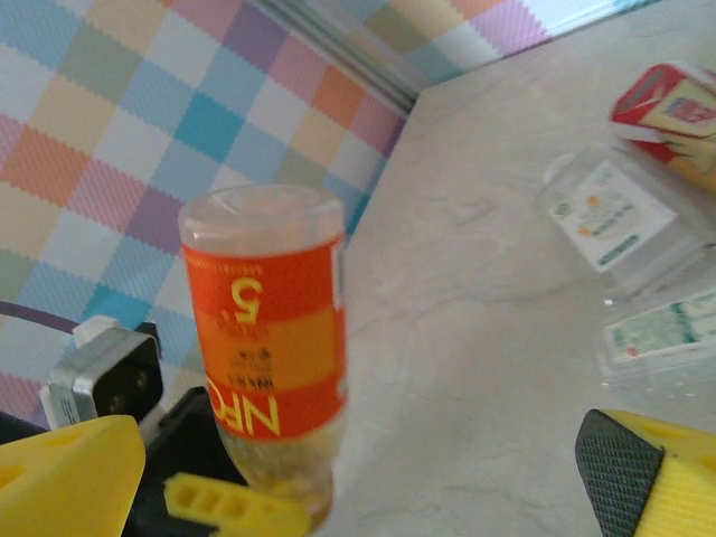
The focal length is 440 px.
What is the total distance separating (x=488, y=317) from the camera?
45.5 cm

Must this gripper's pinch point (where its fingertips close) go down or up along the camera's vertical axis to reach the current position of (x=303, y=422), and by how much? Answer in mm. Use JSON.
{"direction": "down", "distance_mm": 21}

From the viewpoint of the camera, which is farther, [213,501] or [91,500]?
[213,501]

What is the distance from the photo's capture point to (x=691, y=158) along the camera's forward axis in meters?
0.291

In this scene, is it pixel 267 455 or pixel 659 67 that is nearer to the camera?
pixel 267 455

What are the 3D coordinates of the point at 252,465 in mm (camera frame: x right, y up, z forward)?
(-41, -80, 178)

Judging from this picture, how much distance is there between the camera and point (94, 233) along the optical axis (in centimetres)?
66.9

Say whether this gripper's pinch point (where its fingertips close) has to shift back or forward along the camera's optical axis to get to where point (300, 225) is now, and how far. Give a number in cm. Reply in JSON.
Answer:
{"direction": "forward", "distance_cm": 4.5}

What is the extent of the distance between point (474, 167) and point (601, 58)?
17.9 cm

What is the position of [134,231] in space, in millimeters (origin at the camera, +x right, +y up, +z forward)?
(-346, 62, 694)

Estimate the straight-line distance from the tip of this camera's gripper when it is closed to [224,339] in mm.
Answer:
71

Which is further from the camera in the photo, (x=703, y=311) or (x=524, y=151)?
(x=524, y=151)

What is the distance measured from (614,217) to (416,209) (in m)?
0.350

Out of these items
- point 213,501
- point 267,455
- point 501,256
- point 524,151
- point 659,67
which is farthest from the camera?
point 524,151

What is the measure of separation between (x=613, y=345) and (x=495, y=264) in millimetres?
209

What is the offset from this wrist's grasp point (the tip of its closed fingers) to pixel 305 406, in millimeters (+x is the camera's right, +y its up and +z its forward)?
(-18, -14, 66)

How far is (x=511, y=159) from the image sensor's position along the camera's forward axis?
52.6cm

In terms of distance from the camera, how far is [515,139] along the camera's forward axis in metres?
0.538

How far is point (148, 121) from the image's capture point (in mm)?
681

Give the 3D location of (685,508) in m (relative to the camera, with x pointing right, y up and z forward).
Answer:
(0.050, -0.036, 0.065)

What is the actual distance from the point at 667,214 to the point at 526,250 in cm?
16.2

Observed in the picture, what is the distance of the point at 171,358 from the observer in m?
0.747

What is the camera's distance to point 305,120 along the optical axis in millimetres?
797

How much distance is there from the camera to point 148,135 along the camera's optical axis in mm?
684

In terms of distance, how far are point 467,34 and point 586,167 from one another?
36.8 cm

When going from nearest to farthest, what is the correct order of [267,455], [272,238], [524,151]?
[272,238] < [267,455] < [524,151]

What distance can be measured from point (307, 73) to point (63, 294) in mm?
543
